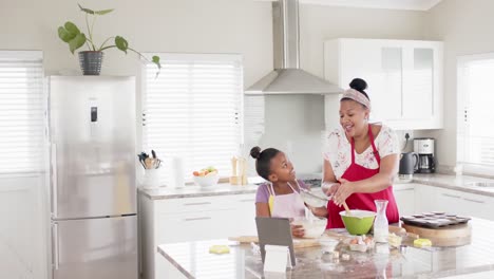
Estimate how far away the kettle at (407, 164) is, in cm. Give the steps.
Opposite edges: (408, 152), (408, 174)
True size ≈ 21.2 cm
Size in the image = 174 - 152 = 22 px
Focal length ≈ 660 px
Distance from the camera = focal length × true size / size in the image = 660 × 21.2 / 22 = 636.0 cm
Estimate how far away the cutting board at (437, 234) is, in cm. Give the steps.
Opposite edges: (402, 227), (471, 227)
True size ≈ 33.6 cm
Size in the image = 471 - 402 = 69 px
Distance from the camera = focal length × true size / size in the image = 660 × 33.6 / 69 = 321.4 cm
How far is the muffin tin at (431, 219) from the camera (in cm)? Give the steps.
Opposite edges: (400, 219), (470, 219)
True size ≈ 35.5 cm
Size in the image = 470 - 400 = 70 px
Distance from the camera = focal length × true size / size in the image = 660 × 35.5 / 70 = 334.7 cm
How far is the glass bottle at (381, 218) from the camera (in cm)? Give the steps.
Opposite edges: (381, 199), (380, 243)
True size ≈ 20.1 cm
Size in the image = √((381 - 380)² + (243 - 199)²) = 44 px
Distance from the camera = focal length × true size / size in the image = 660 × 20.1 / 44 = 301.5 cm
